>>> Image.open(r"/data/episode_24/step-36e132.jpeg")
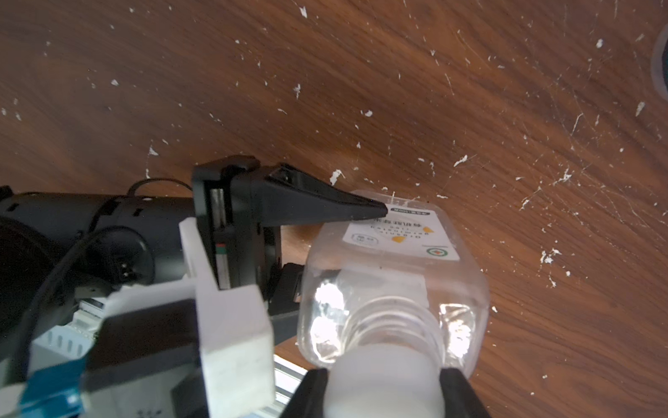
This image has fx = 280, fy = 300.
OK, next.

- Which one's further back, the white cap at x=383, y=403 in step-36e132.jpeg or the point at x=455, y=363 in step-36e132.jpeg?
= point at x=455, y=363 in step-36e132.jpeg
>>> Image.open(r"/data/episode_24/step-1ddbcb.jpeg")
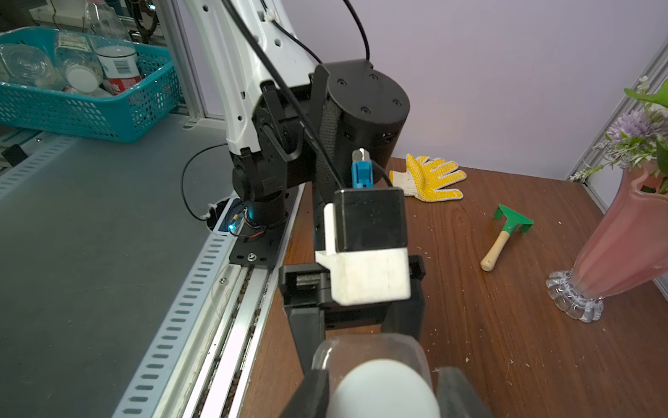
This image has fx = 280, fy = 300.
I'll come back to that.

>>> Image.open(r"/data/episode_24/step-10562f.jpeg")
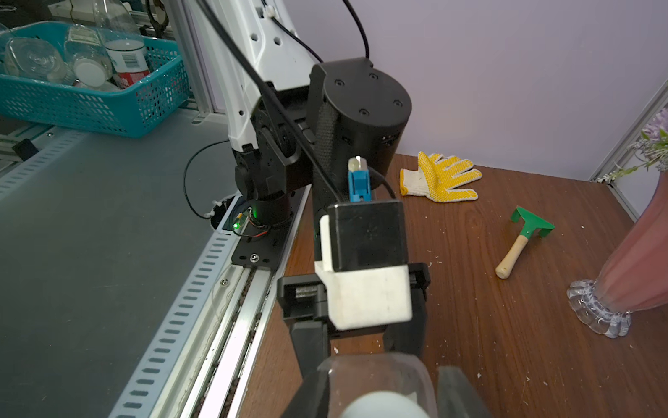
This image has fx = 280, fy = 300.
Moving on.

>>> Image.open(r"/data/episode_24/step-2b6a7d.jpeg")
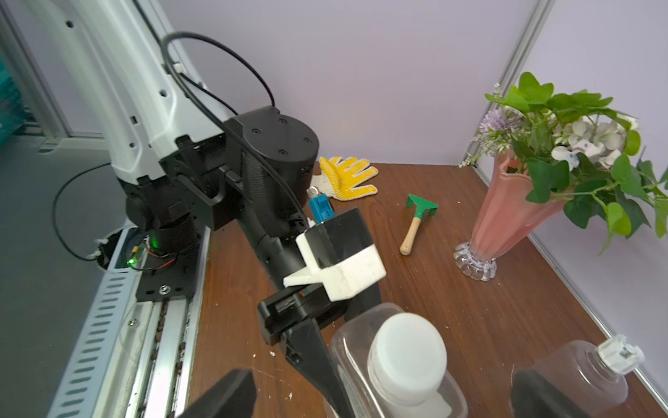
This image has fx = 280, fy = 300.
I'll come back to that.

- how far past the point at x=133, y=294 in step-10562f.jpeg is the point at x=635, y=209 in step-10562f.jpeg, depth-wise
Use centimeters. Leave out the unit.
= 12.8
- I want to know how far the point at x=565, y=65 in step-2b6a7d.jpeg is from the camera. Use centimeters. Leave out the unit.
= 58.5
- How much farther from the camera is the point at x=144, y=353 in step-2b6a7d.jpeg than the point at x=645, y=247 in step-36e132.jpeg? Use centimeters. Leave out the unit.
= 17.4
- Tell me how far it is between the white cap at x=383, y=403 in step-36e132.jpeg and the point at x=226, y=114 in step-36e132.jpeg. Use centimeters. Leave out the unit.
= 23.5
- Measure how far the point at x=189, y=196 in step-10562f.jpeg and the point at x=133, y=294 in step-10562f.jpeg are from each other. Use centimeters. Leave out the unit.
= 19.1
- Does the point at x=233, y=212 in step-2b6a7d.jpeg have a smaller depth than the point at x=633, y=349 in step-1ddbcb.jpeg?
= Yep
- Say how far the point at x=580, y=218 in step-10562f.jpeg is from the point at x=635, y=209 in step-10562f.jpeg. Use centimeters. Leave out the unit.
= 15.5
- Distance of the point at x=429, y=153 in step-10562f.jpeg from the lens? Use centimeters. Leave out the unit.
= 70.5
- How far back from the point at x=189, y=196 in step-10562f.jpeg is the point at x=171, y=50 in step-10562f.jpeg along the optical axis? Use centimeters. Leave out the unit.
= 21.8
